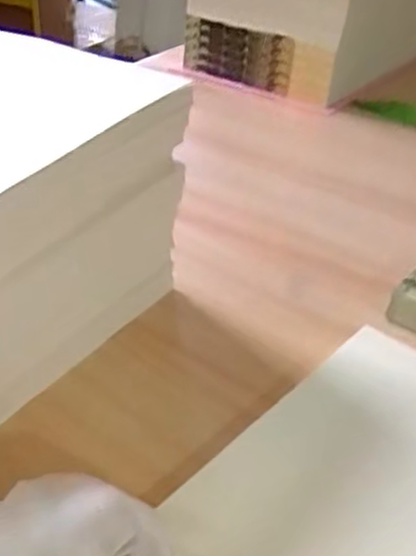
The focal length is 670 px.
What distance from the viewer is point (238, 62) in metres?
1.13

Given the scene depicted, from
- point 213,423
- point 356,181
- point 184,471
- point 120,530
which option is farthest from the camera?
point 356,181

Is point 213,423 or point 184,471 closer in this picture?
point 184,471

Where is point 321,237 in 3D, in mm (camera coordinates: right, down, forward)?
(117, -38, 768)

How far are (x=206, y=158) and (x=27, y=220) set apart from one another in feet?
1.61

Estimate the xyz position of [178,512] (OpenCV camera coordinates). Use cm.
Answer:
(-1.9, 15.4, 42.9)

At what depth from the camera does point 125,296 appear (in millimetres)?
594

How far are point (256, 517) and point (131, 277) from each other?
0.791 feet

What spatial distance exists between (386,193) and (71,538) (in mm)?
642

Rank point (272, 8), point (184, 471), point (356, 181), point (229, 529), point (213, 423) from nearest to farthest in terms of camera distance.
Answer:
point (229, 529) → point (184, 471) → point (213, 423) → point (356, 181) → point (272, 8)

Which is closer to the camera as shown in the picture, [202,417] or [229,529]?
[229,529]

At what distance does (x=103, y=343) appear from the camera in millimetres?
588

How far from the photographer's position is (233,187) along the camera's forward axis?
0.84 meters

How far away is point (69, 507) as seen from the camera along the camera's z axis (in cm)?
33.1

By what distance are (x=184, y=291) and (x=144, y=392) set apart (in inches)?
5.73

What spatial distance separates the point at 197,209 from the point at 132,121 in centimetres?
28.8

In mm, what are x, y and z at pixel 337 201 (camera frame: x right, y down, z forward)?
(144, -82, 837)

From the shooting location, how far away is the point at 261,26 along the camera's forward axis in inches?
42.93

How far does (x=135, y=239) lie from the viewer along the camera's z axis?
0.57 m

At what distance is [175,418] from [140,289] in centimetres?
13.9

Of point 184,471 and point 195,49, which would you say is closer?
point 184,471

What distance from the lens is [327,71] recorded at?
1040 mm

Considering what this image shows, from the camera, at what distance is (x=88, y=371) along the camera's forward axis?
559mm
